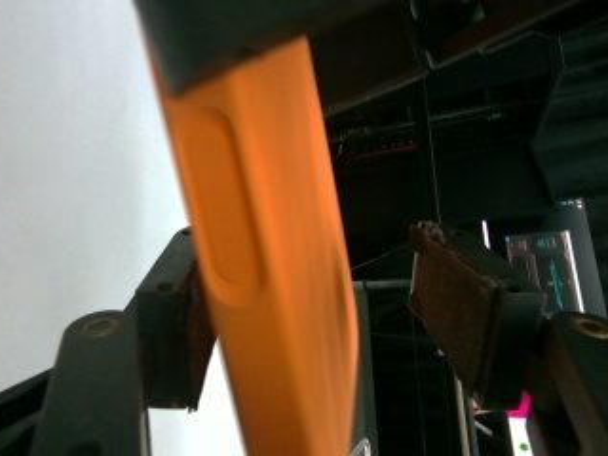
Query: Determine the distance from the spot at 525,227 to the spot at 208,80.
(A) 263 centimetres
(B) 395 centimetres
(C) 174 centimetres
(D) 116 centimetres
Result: C
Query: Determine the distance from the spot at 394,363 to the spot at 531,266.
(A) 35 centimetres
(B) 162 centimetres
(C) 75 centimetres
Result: C
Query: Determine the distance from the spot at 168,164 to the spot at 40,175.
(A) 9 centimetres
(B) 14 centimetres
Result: A
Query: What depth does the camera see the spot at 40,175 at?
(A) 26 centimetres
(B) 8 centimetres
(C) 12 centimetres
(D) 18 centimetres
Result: D
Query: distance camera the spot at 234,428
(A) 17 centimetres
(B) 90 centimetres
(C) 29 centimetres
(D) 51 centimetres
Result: C
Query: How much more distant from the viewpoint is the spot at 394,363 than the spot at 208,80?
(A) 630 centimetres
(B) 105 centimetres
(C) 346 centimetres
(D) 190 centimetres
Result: D
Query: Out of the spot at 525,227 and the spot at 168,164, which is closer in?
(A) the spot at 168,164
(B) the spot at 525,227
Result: A
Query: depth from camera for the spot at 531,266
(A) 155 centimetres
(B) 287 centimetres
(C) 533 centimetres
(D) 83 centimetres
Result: A
